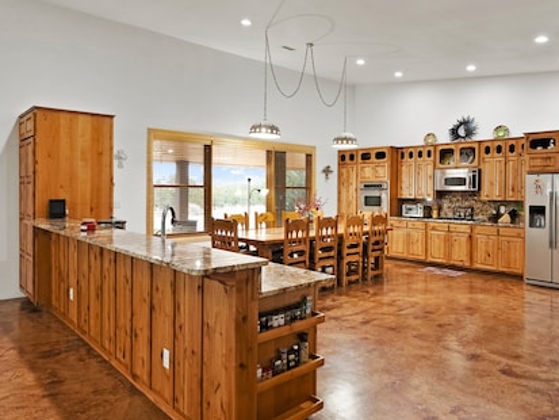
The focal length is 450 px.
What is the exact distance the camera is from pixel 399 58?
23.0 feet

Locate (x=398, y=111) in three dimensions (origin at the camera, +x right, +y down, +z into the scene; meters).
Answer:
(2.43, -2.01, 9.02)

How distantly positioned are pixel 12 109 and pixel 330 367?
4.80 m

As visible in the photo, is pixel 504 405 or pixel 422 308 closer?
pixel 504 405

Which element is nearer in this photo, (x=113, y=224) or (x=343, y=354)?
(x=343, y=354)

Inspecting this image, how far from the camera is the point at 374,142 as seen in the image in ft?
30.7

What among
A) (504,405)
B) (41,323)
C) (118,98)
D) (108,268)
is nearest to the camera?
(504,405)

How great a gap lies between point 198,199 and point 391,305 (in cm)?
351

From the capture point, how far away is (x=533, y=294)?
20.3 feet

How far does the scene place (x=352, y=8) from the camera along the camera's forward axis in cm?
501

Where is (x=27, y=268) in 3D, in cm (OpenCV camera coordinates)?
(-289, 67, 528)

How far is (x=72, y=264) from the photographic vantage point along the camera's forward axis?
14.2 feet

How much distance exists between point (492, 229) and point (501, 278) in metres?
0.81

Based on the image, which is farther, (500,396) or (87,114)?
(87,114)

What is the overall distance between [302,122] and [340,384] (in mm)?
6169

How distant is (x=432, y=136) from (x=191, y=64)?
4.69 metres

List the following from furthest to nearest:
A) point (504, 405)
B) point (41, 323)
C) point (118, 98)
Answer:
point (118, 98), point (41, 323), point (504, 405)

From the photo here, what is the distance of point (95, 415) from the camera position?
2883 millimetres

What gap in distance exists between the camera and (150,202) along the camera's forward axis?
675cm

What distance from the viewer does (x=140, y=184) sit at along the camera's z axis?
662 centimetres

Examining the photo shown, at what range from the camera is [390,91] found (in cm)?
911

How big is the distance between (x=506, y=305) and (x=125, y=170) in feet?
17.7

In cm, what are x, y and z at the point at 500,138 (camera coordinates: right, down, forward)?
(381, -123, 759)
